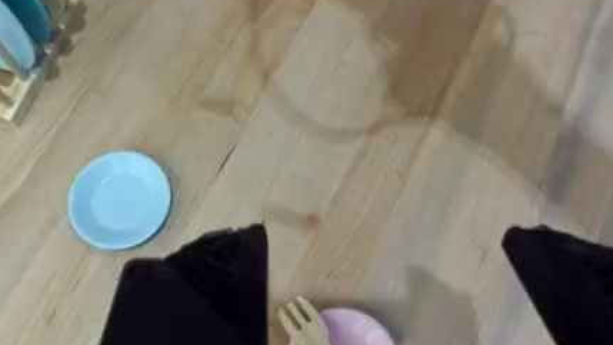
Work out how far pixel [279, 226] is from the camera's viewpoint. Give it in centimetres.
40.0
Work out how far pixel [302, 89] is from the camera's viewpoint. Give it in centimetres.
44.3
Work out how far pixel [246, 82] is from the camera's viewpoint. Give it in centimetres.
44.3
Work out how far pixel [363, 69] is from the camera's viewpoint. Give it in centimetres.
45.2
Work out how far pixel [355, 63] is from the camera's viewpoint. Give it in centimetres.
45.3
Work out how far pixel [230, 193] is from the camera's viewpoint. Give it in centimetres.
40.8
